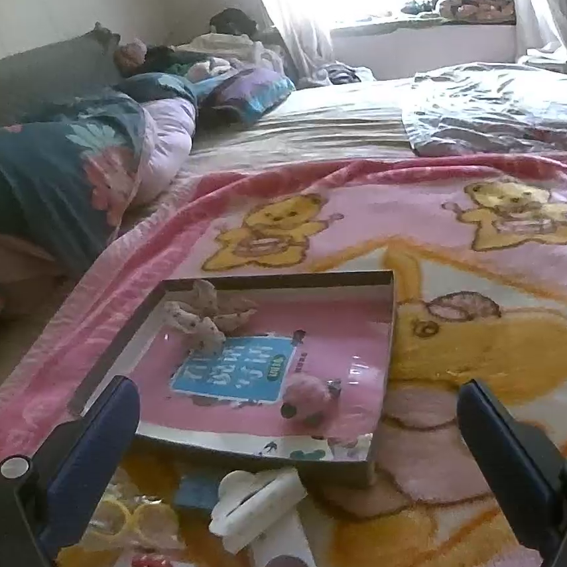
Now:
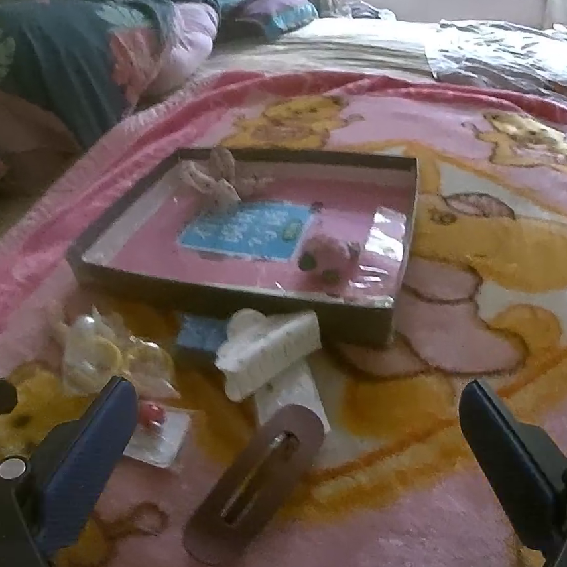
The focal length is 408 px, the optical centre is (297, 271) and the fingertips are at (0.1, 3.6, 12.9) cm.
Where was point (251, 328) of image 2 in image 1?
[240, 489]
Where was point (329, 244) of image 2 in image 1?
[307, 393]
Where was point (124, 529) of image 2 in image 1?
out of view
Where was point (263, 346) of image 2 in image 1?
[250, 510]
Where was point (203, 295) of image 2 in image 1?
[197, 452]
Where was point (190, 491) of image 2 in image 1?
out of view
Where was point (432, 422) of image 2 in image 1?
[413, 556]
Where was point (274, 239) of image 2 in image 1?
[259, 378]
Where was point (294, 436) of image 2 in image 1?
out of view
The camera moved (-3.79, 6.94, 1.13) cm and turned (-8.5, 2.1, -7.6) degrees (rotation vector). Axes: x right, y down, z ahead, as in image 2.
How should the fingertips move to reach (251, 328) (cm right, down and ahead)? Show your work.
Same point in image 1: (240, 489)
Lens distortion: too large to triangulate
Depth by eye ≈ 26.2 cm
Right of the camera = (x - centre x) × depth / focal length = (251 - 297) × 26.2 / 408 = -3.0 cm
Down from the camera = (y - centre y) × depth / focal length = (328 - 271) × 26.2 / 408 = 3.7 cm
From the fingertips = (right, down, depth) - fingertips = (-3.0, 3.7, 26.2) - (0.1, 3.6, 12.9) = (-3.1, 0.1, 13.3) cm
Between the fingers? no
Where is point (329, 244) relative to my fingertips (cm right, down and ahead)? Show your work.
Same point in image 1: (307, 393)
Lens distortion: small
Corrected for the turn = (307, 393) rotated by (8.5, -2.1, 7.6) degrees = (280, 329)
Shift in y = 329 - 244 = 85 px
Pixels from centre = 329 - 271 = 58 px
Depth = (focal length × move down - pixels from centre × move ahead) / shift = (408 × 6.94 - 58 × 1.13) / 85 = (2831.52 - 65.54) / 85 = 2765.98 / 85 = 32.5 cm
Right of the camera = (x - centre x) × depth / focal length = (329 - 297) × 32.5 / 408 = 2.5 cm
Down from the camera = (y - centre y) × depth / focal length = (244 - 271) × 32.5 / 408 = -2.2 cm
From the fingertips = (right, down, depth) - fingertips = (2.5, -2.2, 32.5) - (0.1, 3.6, 12.9) = (2.4, -5.8, 19.6) cm
Between the fingers? no
